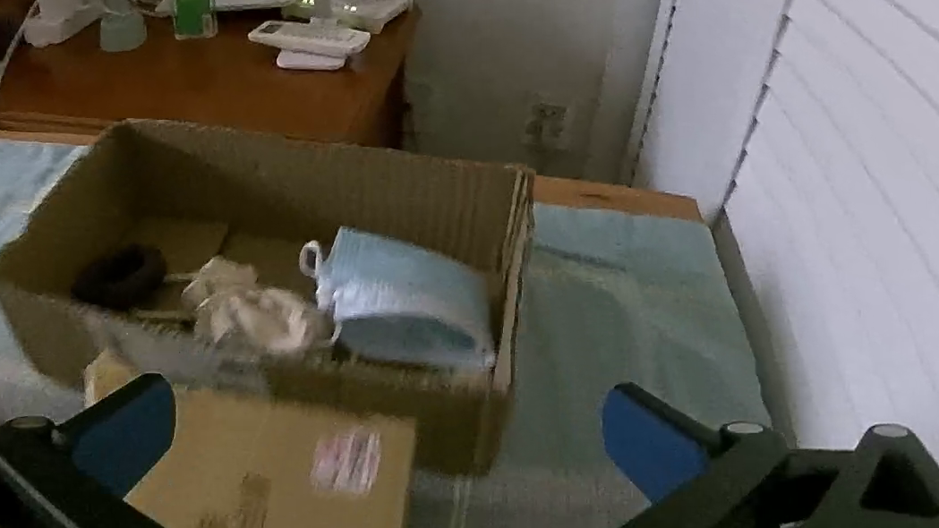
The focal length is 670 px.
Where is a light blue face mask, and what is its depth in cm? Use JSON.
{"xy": [396, 302], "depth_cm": 28.2}
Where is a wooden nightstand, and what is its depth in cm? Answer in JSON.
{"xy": [68, 87], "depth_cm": 66.6}
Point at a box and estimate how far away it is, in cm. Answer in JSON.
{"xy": [198, 192], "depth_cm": 36.2}
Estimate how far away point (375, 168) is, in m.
0.330
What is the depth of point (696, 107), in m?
0.633
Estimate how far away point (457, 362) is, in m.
0.289
